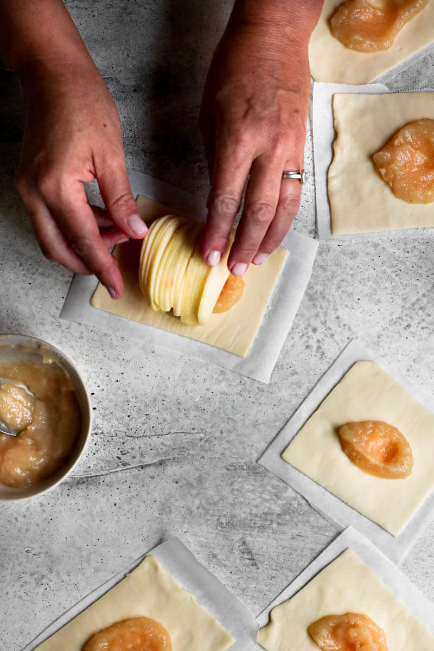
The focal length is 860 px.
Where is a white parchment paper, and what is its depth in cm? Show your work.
Position in the image: (192, 348)
Edges: (74, 279), (296, 310)
Apparent span = √((296 - 74)² + (310 - 279)²) = 224 px
True span ≈ 14.8 cm
Depth = focal length × true span / apparent span = 860 × 14.8 / 224 = 56.8 cm
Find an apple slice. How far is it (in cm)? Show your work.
Position in the image: (184, 267)
Edges: (173, 313), (196, 223)
Apparent span = √((196 - 173)² + (313 - 223)²) = 93 px
True span ≈ 5.8 cm
Depth = focal length × true span / apparent span = 860 × 5.8 / 93 = 53.6 cm
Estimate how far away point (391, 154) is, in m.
0.569
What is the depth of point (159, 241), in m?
0.534
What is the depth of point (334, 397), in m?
0.568
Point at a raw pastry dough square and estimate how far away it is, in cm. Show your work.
Position in the image: (219, 325)
Edges: (100, 283), (262, 313)
Apparent span = √((262 - 100)² + (313 - 283)²) = 165 px
True span ≈ 10.8 cm
Depth = focal length × true span / apparent span = 860 × 10.8 / 165 = 56.3 cm
